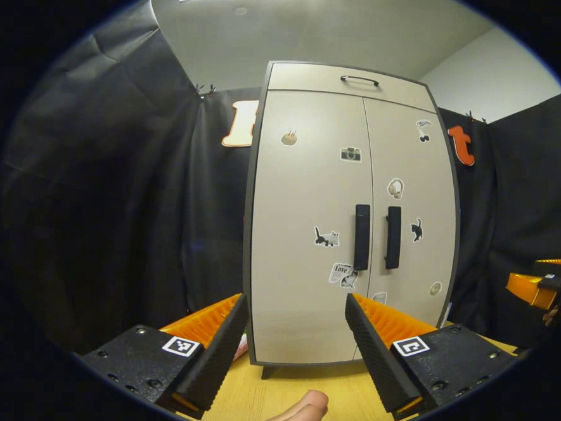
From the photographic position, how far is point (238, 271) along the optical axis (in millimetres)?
827

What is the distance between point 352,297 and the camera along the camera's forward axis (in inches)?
5.27

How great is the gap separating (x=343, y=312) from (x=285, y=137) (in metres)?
0.460

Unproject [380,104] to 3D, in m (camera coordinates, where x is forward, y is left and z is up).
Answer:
(0.414, -0.255, 0.316)

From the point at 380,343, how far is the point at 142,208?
0.724m

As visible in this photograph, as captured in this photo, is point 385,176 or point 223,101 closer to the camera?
point 385,176

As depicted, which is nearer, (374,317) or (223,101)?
(374,317)

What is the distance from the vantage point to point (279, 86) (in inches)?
16.98

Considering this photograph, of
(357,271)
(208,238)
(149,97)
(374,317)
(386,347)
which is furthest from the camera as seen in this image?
(208,238)

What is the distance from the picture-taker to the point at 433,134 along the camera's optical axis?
39.5 cm

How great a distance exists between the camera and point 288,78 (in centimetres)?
43.4

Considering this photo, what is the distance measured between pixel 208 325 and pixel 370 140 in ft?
1.548

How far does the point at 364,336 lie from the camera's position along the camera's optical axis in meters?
0.088

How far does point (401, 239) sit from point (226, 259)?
2.256 feet

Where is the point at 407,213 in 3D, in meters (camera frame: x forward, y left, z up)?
(0.387, -0.282, -0.008)

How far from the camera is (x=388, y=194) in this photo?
1.285 ft

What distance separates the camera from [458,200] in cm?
37.5

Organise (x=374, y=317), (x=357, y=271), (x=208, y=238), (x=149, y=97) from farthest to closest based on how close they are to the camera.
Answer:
(x=208, y=238)
(x=149, y=97)
(x=357, y=271)
(x=374, y=317)

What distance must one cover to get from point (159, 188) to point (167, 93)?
0.425 meters

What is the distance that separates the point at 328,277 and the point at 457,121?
3.896 feet

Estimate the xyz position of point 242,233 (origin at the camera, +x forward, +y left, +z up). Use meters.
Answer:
(0.831, 0.159, -0.106)

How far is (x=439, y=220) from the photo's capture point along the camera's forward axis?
381 mm

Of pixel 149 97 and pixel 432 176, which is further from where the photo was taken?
pixel 149 97
